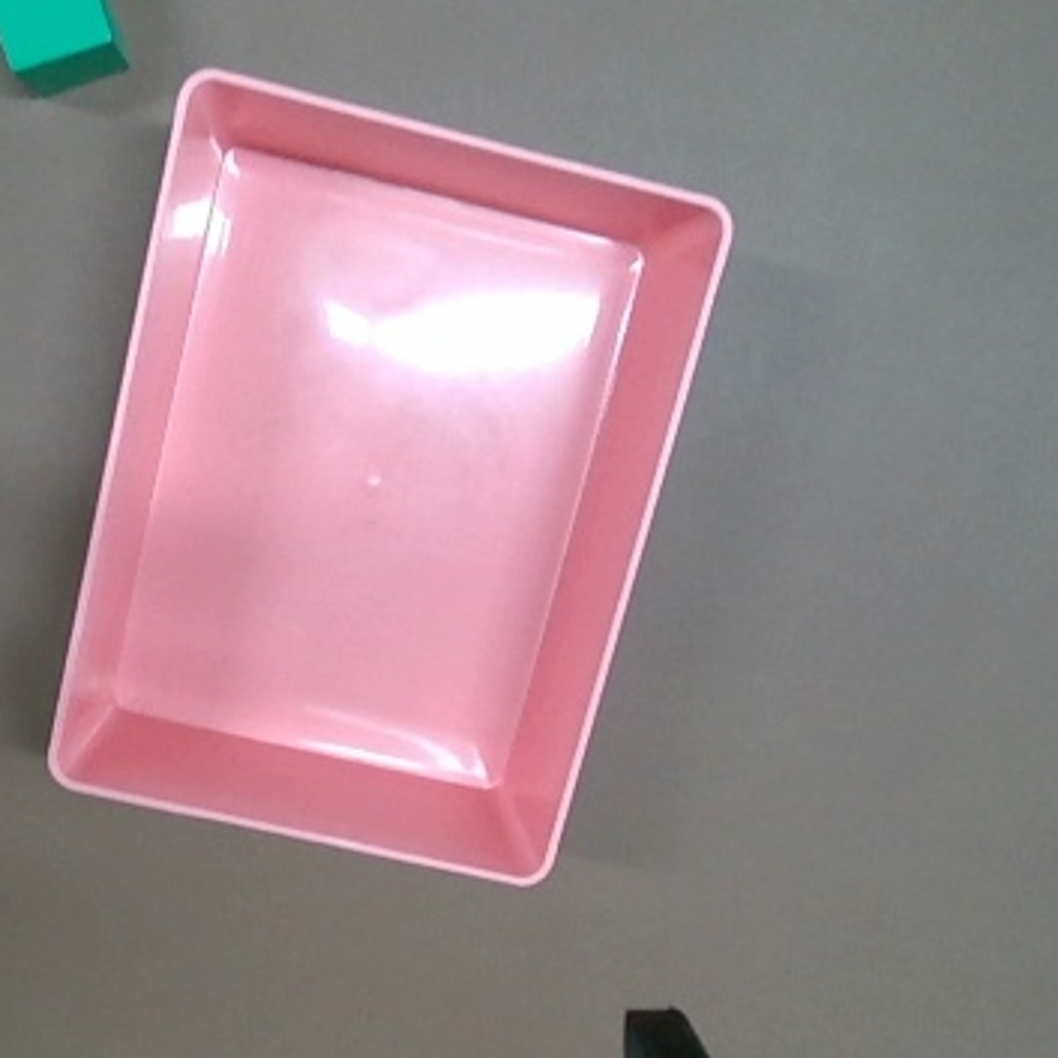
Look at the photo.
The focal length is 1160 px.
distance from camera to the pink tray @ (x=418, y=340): 594 mm
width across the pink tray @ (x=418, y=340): 243 mm
